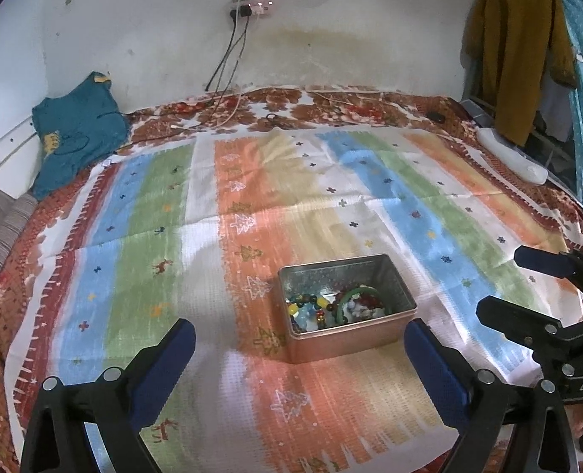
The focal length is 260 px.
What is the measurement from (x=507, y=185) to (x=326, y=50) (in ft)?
2.952

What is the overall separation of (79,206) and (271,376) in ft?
2.005

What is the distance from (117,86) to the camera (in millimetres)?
794

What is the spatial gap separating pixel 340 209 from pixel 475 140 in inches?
37.89

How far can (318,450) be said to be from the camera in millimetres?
181

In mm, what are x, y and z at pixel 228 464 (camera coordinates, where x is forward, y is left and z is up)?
(168, 63, -214)

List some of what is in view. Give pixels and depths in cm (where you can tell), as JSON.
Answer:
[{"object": "floral blanket", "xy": [0, 317]}, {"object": "striped cloth", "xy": [147, 234], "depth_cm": 40.5}, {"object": "teal garment", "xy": [75, 137]}, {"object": "rectangular metal tin", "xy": [349, 343], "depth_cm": 25.7}, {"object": "green bangle", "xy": [341, 313]}]

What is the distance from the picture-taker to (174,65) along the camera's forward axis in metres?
0.819

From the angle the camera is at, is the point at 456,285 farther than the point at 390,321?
Yes

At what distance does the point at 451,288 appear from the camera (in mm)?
345

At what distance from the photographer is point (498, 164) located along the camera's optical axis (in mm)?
769

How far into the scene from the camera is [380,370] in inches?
9.95

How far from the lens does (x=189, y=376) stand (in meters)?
0.241

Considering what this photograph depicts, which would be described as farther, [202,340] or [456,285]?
[456,285]

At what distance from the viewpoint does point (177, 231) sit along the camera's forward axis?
40.8cm

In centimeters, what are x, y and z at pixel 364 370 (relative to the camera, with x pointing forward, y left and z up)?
(25.5, -8.2, -15.1)

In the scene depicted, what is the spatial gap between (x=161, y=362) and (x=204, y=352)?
211 mm

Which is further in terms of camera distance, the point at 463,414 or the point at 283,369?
the point at 283,369
